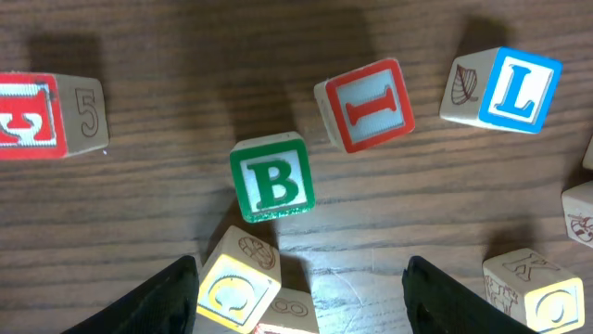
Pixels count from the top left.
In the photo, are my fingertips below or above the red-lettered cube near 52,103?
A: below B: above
A: below
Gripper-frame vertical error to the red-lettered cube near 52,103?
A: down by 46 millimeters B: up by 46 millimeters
B: up by 46 millimeters
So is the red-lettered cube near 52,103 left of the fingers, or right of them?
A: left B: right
A: left
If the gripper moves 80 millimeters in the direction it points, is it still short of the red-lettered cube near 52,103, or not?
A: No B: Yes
A: No
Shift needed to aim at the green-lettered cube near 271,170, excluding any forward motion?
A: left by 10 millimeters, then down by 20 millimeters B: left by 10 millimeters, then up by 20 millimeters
B: left by 10 millimeters, then up by 20 millimeters
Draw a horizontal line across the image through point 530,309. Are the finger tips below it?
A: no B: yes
A: no
